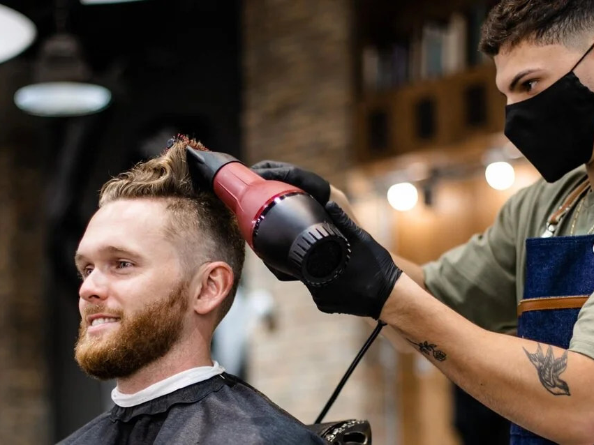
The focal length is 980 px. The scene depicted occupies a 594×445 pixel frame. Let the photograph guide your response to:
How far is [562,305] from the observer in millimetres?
1739

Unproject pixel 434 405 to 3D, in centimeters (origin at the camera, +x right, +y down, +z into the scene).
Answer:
(77, 103, 547)

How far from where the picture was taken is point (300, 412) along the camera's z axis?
236 inches

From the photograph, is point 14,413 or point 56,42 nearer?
point 56,42

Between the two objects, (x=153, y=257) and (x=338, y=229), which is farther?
(x=153, y=257)

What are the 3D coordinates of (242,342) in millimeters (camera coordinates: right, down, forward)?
(-351, 777, 6335)

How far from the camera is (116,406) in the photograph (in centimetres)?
198

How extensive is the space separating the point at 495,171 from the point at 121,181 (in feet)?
11.3

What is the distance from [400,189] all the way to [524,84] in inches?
151

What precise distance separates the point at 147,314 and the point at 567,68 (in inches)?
36.2

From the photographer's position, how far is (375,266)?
1.53m

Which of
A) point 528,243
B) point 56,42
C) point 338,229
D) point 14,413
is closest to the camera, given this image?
point 338,229

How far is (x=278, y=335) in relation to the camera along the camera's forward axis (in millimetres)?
6177

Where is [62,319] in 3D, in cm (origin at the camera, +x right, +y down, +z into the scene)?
(-182, 76, 765)

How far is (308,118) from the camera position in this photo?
6227 mm

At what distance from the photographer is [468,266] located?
6.93 ft

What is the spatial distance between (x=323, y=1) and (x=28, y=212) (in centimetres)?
327

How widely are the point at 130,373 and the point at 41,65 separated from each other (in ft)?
10.5

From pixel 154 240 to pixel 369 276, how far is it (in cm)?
59

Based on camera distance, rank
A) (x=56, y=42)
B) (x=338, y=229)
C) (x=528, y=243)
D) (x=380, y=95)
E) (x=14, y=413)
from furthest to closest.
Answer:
(x=14, y=413) > (x=380, y=95) > (x=56, y=42) > (x=528, y=243) > (x=338, y=229)

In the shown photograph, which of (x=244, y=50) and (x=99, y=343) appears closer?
(x=99, y=343)

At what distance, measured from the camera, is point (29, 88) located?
4931mm

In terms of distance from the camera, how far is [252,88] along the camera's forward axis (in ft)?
21.7
